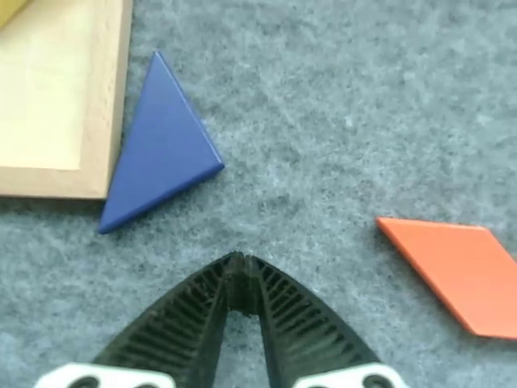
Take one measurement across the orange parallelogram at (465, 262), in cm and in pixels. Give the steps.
Real size ≈ 2.7 cm
Edge pixels: (432, 291), (495, 237)
Size in the image = √((495 − 432)² + (291 − 237)²) = 83 px
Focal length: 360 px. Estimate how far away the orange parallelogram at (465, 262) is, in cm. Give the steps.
Distance from the camera = focal length × real size ÷ size in the image = 360 × 2.7 ÷ 83 = 11.7 cm
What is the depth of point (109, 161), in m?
0.124
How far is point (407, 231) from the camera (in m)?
0.122
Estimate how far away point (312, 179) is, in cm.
13.2
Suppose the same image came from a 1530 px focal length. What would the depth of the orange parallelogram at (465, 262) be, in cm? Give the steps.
Distance from the camera = focal length × real size ÷ size in the image = 1530 × 2.7 ÷ 83 = 49.8 cm
